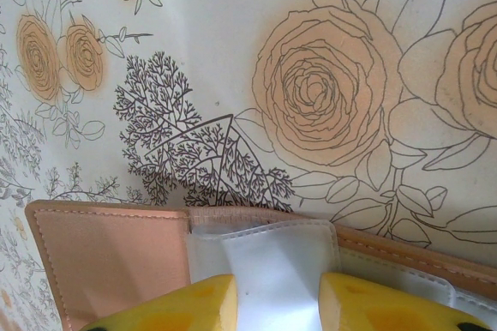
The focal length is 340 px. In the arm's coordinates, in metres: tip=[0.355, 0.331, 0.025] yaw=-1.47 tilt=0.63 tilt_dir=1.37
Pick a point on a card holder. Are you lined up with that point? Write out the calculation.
Card holder: at (103, 248)
Spot straight below the gripper: (281, 288)
Error right in the image ≈ -0.058 m
Error up in the image ≈ 0.004 m
Image right, in the arm's axes = (cos(yaw), sin(yaw)) = (cos(-1.47), sin(-1.47)) = (0.101, -0.995)
Image up, in the arm's axes = (-sin(yaw), cos(yaw)) = (0.995, 0.101)
Move = error right * image right + error up * image up = -0.058 * (0.101, -0.995) + 0.004 * (0.995, 0.101) = (-0.002, 0.058) m
Goal = tip + move = (0.355, 0.331) + (-0.002, 0.058) = (0.353, 0.389) m
Distance to move = sqrt((-0.002)^2 + 0.058^2) = 0.058 m
Lined up (within 0.02 m)? 0.058 >= 0.02, so no
